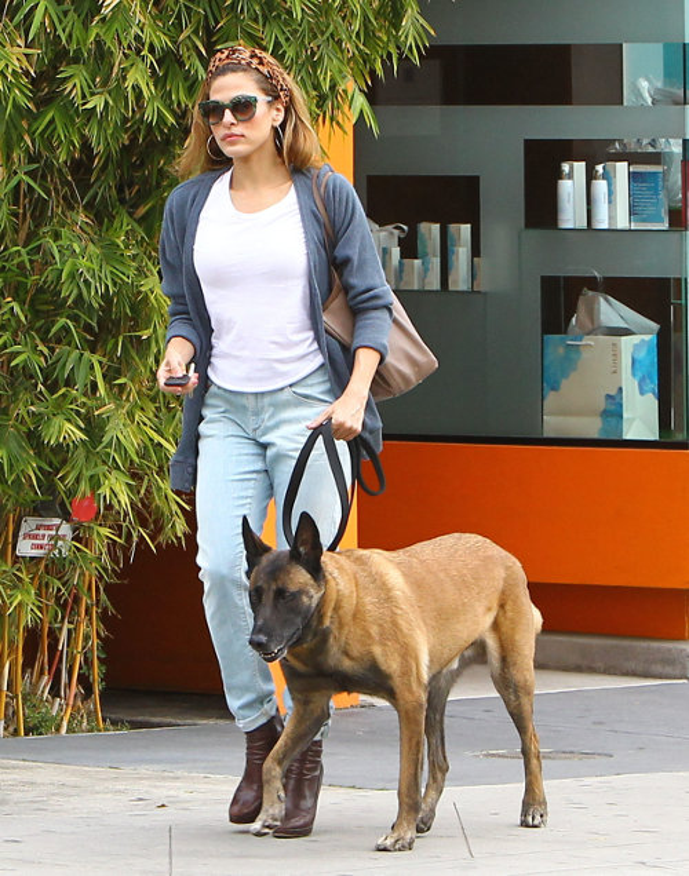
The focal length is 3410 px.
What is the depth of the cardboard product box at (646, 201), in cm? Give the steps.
Endpoints: (647, 165), (649, 229)
True span: about 32.5 cm
Apparent span = sqrt((649 - 647)^2 + (229 - 165)^2) = 64 px
Depth = focal length * true span / apparent span = 3410 * 32.5 / 64 = 1731.6 cm
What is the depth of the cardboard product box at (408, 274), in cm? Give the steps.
Endpoints: (410, 258), (410, 290)
True span: about 17.3 cm
Apparent span = 290 - 258 = 32 px
Depth = focal length * true span / apparent span = 3410 * 17.3 / 32 = 1843.5 cm
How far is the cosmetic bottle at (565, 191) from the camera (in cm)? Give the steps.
Endpoints: (566, 162), (565, 229)
True span: about 34.6 cm
Apparent span = sqrt((566 - 565)^2 + (229 - 162)^2) = 67 px
Depth = focal length * true span / apparent span = 3410 * 34.6 / 67 = 1761.0 cm
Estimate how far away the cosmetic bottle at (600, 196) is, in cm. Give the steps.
Endpoints: (600, 163), (600, 229)
True span: about 33.7 cm
Apparent span = 229 - 163 = 66 px
Depth = focal length * true span / apparent span = 3410 * 33.7 / 66 = 1741.2 cm
